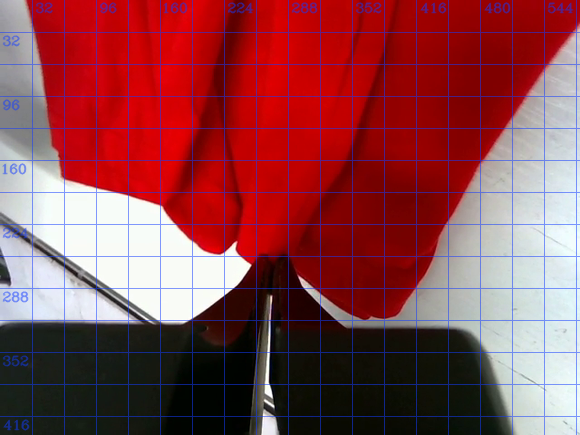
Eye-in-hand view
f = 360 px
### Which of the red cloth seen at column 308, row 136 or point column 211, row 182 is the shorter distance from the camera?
The red cloth seen at column 308, row 136 sits closer.

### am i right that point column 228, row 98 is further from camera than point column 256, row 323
yep

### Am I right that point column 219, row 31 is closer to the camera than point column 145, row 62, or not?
yep

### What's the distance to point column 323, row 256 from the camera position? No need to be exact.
Looks like 16 cm.

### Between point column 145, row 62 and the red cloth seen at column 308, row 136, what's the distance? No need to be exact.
About 8 cm, straight-line.

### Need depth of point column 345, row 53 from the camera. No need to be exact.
I'd say 11 cm.

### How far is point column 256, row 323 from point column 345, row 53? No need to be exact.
9 cm

